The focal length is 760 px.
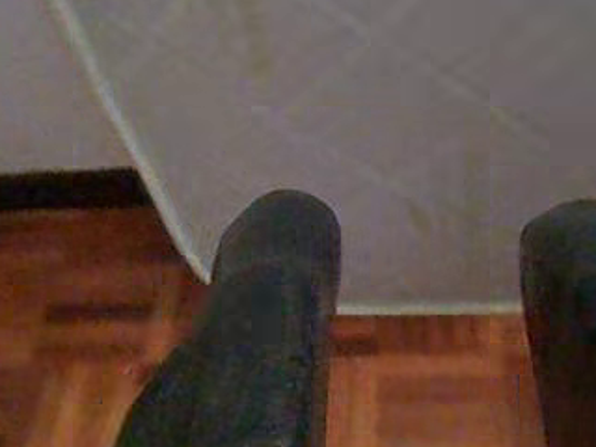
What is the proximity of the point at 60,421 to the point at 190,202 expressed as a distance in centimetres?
29.0

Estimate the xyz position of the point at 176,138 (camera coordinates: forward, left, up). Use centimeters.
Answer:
(58.2, 9.2, 6.5)

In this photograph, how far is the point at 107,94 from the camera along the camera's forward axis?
548 mm

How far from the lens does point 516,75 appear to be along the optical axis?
1.627 ft

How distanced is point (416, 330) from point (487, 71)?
32.7cm

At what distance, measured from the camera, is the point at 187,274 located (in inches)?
33.15

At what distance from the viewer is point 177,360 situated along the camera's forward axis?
71 mm

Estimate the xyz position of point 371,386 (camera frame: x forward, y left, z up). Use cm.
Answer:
(72.5, -7.1, -15.5)

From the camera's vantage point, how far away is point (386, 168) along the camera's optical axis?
0.583 metres

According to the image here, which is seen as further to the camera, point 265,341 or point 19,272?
point 19,272

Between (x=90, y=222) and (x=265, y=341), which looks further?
(x=90, y=222)

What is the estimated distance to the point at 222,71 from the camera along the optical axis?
52.1 centimetres

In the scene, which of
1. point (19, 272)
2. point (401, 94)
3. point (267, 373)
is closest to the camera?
point (267, 373)

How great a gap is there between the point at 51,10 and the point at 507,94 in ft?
1.003

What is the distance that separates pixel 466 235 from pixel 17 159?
0.520 meters

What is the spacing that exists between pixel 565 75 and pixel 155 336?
0.504 m

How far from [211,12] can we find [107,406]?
45.1 centimetres

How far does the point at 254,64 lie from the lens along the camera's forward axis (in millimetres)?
514

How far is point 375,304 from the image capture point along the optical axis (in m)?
0.749

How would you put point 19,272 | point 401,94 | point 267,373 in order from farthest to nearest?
point 19,272 > point 401,94 > point 267,373

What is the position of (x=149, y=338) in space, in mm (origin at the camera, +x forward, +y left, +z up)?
(811, 153, -118)

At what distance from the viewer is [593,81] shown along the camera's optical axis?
0.493m
